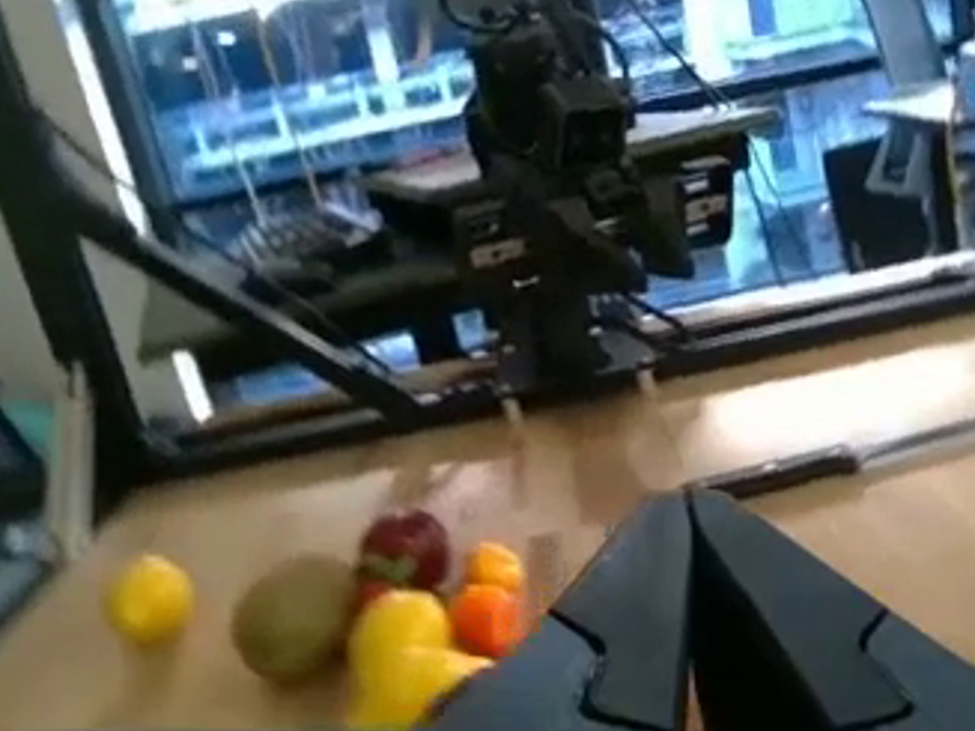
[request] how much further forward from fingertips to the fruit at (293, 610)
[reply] 28.4 cm.
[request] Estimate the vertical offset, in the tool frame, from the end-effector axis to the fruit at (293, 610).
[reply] Down: 21.2 cm.
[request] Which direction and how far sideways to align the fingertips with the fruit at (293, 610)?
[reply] Left: 15.8 cm.
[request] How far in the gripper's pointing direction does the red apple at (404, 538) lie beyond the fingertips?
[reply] 33.5 cm.
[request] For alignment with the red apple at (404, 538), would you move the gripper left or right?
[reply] Left.
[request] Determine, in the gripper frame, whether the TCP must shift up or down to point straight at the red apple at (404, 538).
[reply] Down.
